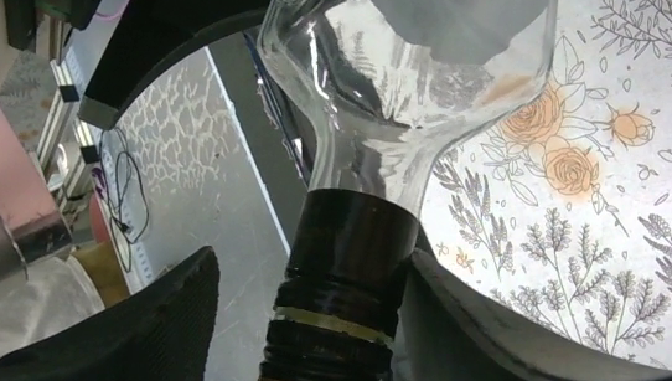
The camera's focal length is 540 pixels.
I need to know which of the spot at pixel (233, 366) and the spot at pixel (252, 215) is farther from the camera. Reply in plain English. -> Probably the spot at pixel (233, 366).
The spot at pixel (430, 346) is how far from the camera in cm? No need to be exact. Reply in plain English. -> About 11 centimeters.
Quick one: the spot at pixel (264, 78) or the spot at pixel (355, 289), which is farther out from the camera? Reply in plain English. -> The spot at pixel (264, 78), I'd say.
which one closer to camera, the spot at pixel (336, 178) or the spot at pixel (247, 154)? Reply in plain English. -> The nearer one is the spot at pixel (336, 178).
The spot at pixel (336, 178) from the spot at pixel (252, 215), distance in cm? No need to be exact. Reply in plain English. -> approx 43 centimeters
